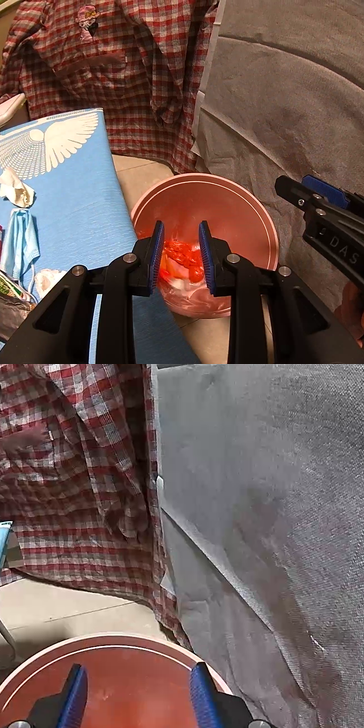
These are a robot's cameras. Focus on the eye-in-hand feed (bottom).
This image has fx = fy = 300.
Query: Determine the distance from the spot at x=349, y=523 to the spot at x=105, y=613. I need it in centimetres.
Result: about 65.5cm
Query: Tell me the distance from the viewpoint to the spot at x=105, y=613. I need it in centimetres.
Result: about 69.8cm
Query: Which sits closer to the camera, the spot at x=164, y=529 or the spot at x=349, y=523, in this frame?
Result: the spot at x=349, y=523
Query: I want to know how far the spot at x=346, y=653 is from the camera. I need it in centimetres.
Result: about 12.9cm
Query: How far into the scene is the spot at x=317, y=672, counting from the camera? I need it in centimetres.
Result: about 15.4cm
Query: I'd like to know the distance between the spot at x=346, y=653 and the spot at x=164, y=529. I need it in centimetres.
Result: about 32.2cm
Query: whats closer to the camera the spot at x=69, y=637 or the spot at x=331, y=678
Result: the spot at x=331, y=678
